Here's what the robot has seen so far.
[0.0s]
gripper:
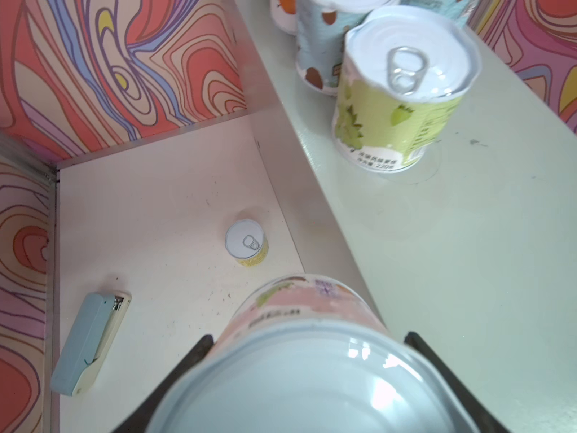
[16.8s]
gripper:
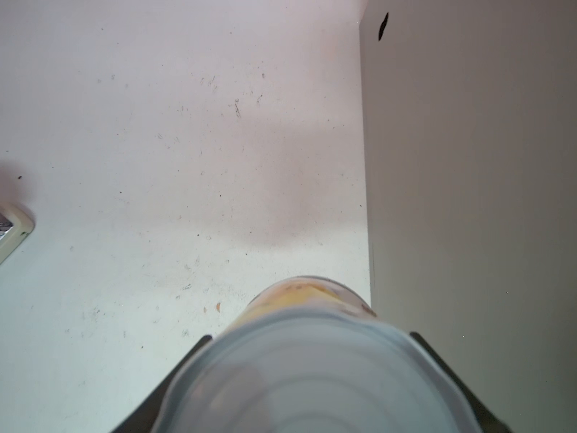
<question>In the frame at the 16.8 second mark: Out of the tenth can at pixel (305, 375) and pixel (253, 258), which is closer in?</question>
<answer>The tenth can at pixel (305, 375) is closest.</answer>
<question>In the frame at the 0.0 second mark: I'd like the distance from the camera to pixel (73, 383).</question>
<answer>Its depth is about 16.3 inches.</answer>
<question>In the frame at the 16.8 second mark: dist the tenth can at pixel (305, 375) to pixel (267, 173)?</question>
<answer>It comes to 8.7 inches.</answer>
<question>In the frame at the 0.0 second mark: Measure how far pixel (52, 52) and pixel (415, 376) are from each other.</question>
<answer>Around 27.1 inches.</answer>
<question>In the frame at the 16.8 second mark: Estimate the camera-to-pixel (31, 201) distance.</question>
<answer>Somewhere near 10.0 inches.</answer>
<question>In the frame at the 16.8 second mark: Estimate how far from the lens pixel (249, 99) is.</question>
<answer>Looks like 11.1 inches.</answer>
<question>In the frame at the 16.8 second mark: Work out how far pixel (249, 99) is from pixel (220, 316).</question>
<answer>approx 8.7 inches</answer>
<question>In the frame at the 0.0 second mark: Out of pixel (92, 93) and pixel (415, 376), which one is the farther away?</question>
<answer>Pixel (92, 93), it's more distant.</answer>
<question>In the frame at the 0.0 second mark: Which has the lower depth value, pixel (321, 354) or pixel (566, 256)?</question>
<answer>Closer: pixel (321, 354)</answer>
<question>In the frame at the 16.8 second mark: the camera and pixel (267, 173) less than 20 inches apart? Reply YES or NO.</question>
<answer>YES</answer>
